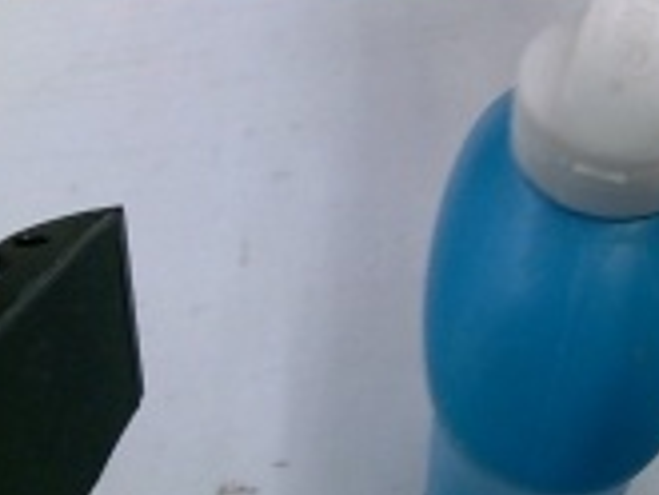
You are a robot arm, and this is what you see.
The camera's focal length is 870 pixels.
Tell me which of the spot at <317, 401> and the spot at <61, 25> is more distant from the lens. spot at <61, 25>
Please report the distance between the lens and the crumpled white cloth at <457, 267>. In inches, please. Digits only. no crumpled white cloth visible
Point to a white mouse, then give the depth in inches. not in this picture
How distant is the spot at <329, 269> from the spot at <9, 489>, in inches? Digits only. 10.4
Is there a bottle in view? yes
